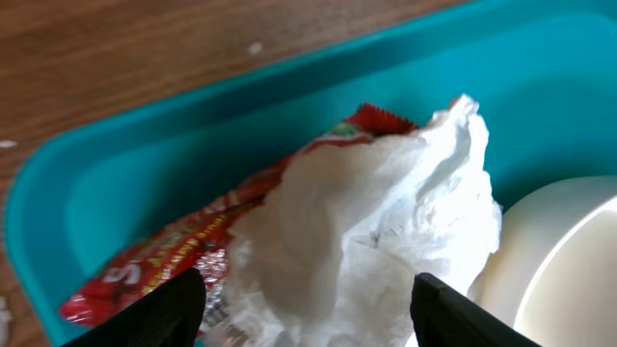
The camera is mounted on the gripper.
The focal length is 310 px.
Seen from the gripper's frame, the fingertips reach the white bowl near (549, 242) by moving 8.7cm right, 0.2cm up and 1.8cm forward.
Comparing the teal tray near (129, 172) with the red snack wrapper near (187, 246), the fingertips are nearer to the red snack wrapper.
